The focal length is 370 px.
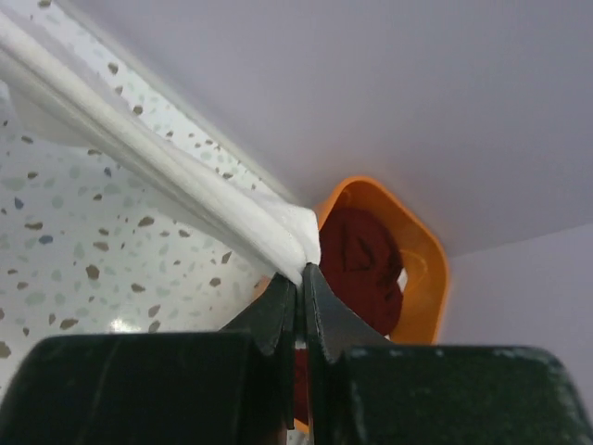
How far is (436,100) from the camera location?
0.462 m

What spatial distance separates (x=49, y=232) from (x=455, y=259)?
648mm

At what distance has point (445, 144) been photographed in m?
0.504

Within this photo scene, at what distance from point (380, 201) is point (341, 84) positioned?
0.666 ft

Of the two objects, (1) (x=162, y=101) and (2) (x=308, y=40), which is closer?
(2) (x=308, y=40)

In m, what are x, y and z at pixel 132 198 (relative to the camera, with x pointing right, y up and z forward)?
(-0.260, 0.044, 0.548)

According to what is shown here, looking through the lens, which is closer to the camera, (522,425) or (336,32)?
(522,425)

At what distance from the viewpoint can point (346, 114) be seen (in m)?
0.533

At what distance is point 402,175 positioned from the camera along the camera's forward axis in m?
0.578

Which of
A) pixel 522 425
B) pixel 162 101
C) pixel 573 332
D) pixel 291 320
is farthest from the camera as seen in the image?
pixel 162 101

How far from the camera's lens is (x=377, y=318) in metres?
0.592

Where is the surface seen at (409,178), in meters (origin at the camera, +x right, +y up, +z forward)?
(0.166, 0.079, 0.576)

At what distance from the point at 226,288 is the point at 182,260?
83mm

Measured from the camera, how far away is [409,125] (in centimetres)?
50.5

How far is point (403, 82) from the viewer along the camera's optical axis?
46.2 centimetres

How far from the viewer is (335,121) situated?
1.806 feet

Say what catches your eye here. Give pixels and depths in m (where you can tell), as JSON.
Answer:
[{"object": "orange tub", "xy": [426, 278], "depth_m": 0.676}, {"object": "cloth", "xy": [232, 209]}, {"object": "dark red shirt", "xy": [365, 263], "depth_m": 0.560}]

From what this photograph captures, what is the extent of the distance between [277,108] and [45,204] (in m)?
0.356
